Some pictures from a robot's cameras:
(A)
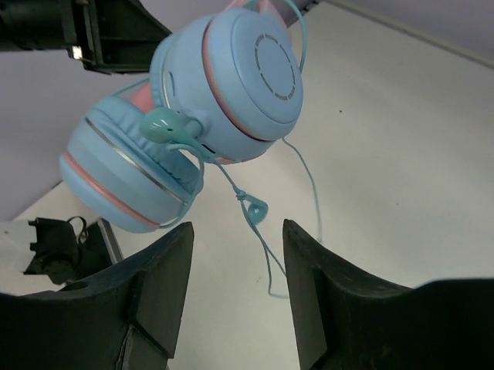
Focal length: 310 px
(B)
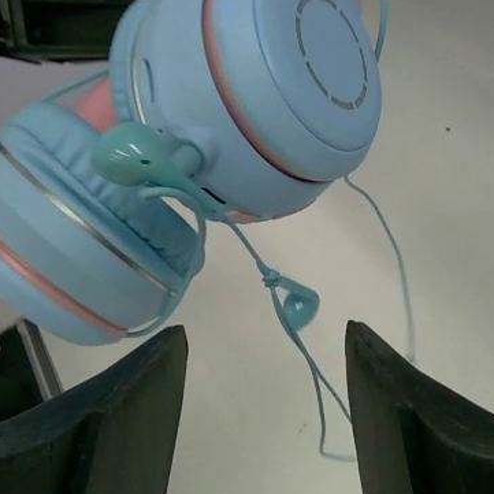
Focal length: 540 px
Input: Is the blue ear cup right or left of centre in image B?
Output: Left
